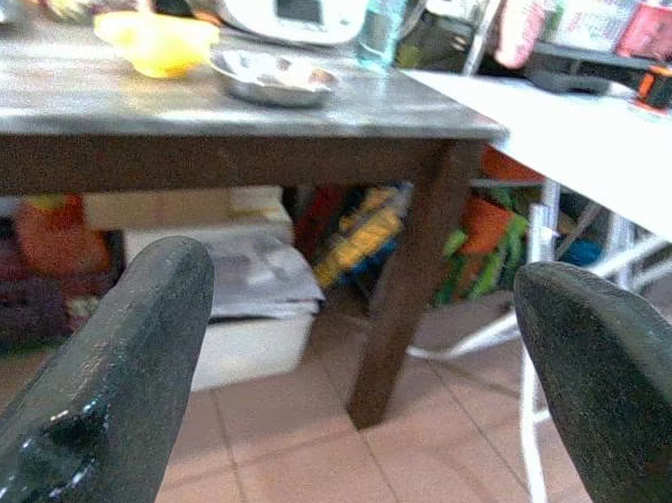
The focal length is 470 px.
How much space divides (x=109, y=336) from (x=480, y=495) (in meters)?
1.050

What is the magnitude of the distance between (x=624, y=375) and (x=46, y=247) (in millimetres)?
1045

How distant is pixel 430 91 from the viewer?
2.417 ft

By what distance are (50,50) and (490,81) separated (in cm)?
74.6

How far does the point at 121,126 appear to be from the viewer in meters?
0.412

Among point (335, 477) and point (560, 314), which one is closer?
point (560, 314)

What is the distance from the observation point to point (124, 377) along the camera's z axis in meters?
0.061

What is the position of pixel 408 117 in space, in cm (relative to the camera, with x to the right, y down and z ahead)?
(9.0, -16.9, 58.6)

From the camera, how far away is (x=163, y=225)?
1.007 m

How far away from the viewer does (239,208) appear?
3.615 ft

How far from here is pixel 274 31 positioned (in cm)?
79.1

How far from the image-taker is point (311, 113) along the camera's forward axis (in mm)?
521

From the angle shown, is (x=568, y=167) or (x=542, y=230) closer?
(x=568, y=167)

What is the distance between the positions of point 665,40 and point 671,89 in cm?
28.2

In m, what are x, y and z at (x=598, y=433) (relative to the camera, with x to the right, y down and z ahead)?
(0.041, 0.028, 0.074)

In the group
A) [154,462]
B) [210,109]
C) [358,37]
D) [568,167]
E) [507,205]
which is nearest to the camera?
[154,462]

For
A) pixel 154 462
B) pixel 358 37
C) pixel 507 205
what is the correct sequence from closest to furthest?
pixel 154 462 → pixel 358 37 → pixel 507 205

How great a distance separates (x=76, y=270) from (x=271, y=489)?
588mm

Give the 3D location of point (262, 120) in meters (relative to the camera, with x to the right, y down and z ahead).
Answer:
(-0.074, -0.133, 0.473)

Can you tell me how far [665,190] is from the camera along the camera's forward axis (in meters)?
0.529

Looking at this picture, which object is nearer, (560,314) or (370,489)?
(560,314)

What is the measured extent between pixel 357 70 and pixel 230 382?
70.7cm

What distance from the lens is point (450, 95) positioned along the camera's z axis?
0.768 meters
